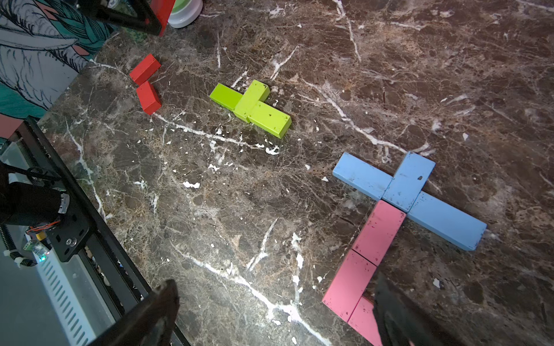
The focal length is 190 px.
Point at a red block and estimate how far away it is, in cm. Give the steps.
Position in the image: (149, 65)
Edge pixels: (134, 80), (155, 59)
Span in pixels = √((155 − 134)² + (80 − 59)²) = 30 px
True span ≈ 6.0 cm
Distance from the camera = focal length × true span ÷ span in pixels = 190 × 6.0 ÷ 30 = 38.0 cm
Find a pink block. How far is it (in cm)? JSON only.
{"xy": [355, 273], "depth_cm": 20.3}
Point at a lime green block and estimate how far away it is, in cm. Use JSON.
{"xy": [266, 117], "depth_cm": 28.5}
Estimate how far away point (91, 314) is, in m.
0.284
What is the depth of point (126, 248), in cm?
30.3
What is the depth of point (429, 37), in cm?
26.9
